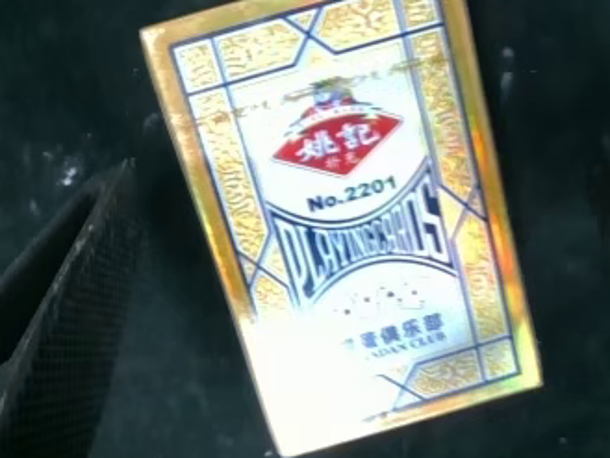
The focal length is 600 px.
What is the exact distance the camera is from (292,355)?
5.03 inches

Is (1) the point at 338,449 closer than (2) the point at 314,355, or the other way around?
(2) the point at 314,355

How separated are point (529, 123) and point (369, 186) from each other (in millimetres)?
44

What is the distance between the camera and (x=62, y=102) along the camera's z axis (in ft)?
0.42

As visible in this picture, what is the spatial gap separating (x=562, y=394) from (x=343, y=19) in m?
0.11

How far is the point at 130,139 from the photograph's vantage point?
0.13 metres

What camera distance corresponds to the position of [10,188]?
0.436 feet

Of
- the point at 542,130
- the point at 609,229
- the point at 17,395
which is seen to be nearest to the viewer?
the point at 17,395

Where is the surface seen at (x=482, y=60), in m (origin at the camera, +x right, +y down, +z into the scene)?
(0.040, -0.038, 0.130)

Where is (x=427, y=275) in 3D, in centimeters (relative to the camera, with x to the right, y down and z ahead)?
(2.6, 1.0, 12.5)

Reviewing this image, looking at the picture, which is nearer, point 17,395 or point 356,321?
point 17,395

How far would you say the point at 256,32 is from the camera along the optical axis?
110 mm

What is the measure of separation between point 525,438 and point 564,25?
4.06 inches

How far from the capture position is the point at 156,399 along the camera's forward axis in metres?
0.15

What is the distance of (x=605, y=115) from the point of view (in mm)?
135

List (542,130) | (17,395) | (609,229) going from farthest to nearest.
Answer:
(542,130), (609,229), (17,395)

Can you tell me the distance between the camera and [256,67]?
11.2 cm

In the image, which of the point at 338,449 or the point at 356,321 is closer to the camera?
the point at 356,321

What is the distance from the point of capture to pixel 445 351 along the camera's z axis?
0.426ft

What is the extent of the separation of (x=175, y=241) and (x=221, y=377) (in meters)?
0.04

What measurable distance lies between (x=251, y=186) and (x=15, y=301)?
0.05m

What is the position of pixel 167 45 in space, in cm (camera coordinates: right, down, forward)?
(-2.5, -3.4, 11.0)

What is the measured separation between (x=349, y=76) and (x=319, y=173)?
0.77 inches
